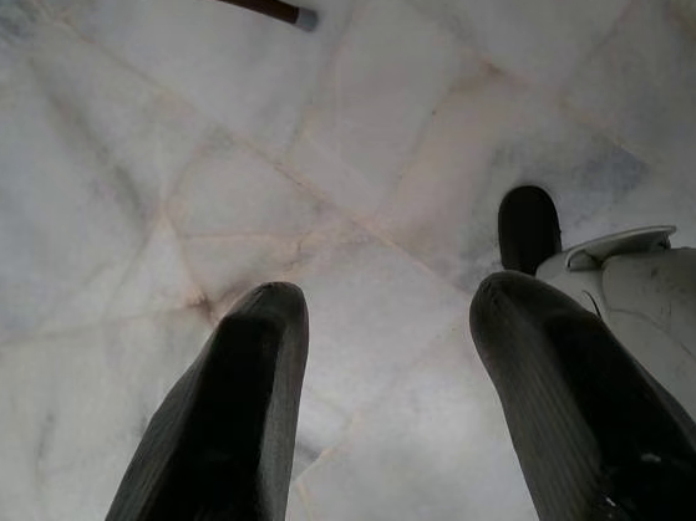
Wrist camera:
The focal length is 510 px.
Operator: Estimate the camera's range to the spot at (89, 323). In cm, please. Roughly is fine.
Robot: Approximately 77 cm
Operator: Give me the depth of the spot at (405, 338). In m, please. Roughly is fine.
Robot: Approximately 0.67 m
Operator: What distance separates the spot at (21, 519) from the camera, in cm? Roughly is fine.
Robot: Approximately 84 cm
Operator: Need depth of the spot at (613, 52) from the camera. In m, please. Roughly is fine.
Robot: Approximately 0.60 m
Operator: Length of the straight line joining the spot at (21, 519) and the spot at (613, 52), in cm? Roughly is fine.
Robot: Approximately 113 cm
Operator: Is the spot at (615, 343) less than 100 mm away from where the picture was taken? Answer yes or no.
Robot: Yes
